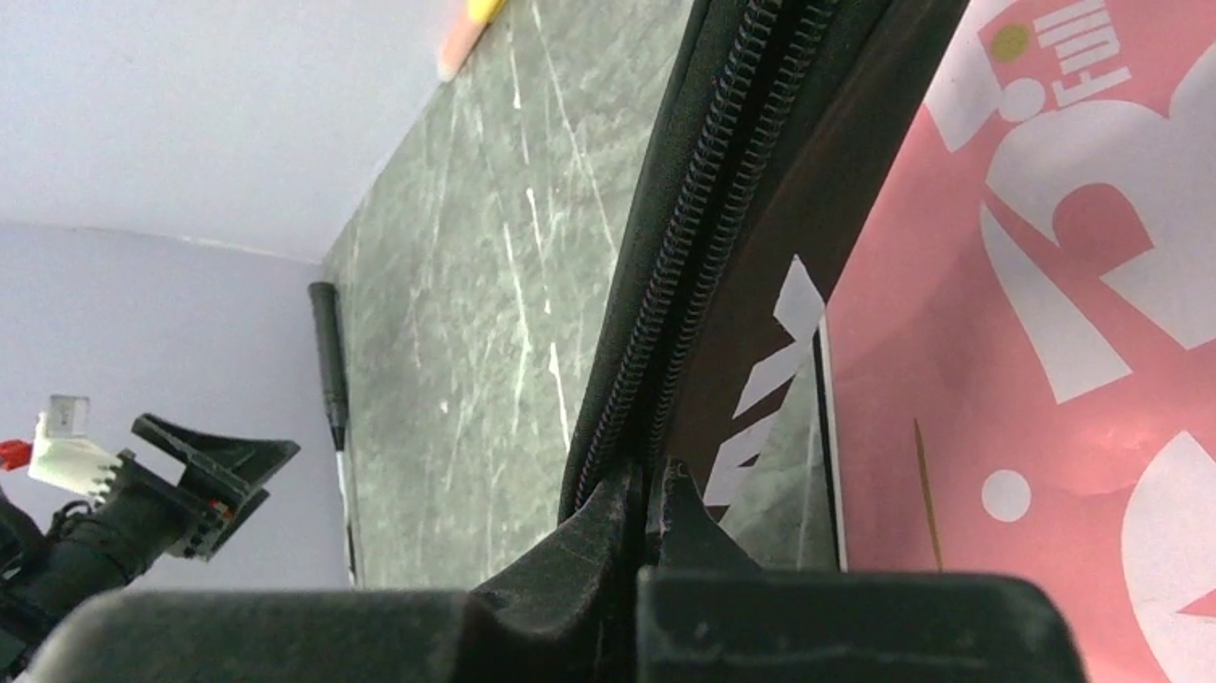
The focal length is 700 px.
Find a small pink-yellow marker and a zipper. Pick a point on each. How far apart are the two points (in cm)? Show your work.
Small pink-yellow marker: at (464, 41), depth: about 53.9 cm
Zipper: at (664, 322), depth: about 11.7 cm
Gap in the image plane: about 30.5 cm
Depth gap = 53.9 - 11.7 = 42.2 cm
Total distance = sqrt(gap in the image plane^2 + depth gap^2) = sqrt(30.5^2 + 42.2^2) = 52.1 cm
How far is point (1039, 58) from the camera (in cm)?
20.6
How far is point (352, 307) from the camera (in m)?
0.775
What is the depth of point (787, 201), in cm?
11.7
